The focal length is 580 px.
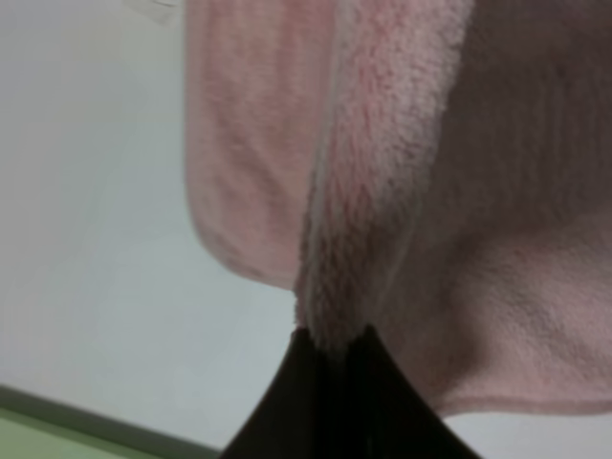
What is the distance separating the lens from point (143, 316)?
26.8 cm

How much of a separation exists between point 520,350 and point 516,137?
0.067 meters

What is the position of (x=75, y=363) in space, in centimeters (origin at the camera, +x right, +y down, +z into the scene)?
(-11.5, 6.3, 28.5)

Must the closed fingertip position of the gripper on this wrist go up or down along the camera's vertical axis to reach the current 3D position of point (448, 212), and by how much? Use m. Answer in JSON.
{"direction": "up", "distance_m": 0.036}

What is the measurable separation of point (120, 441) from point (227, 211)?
0.132m

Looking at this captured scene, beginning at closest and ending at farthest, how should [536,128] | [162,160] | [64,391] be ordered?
1. [536,128]
2. [162,160]
3. [64,391]

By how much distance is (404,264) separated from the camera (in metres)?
0.177

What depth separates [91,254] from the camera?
0.267m

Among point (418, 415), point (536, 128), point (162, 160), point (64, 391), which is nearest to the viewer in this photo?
point (418, 415)

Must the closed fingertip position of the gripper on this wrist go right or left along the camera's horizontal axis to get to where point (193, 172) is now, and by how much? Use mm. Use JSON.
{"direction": "left", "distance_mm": 52}

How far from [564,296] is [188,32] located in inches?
6.47

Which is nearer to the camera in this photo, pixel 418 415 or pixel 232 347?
pixel 418 415

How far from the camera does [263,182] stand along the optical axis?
0.226 metres

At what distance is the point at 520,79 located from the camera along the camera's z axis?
0.168 metres

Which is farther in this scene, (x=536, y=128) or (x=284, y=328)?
(x=284, y=328)

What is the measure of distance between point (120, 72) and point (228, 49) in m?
0.053

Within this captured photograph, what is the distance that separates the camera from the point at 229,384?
0.263 meters

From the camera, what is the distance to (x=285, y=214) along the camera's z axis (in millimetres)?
226

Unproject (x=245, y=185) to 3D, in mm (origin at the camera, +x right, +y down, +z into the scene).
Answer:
(-26, -19, 230)

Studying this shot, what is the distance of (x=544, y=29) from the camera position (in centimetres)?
16.2

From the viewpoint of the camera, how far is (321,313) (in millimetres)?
111

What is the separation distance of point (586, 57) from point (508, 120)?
0.026 meters

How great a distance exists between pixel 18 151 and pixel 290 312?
0.469 feet

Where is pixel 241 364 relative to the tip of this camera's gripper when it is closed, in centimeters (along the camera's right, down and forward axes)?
(-3.4, 2.8, 13.5)

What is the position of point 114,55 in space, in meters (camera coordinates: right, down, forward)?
(-0.080, -0.073, 0.240)

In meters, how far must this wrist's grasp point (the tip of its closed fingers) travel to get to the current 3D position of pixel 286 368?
0.022

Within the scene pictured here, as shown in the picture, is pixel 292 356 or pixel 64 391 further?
pixel 64 391
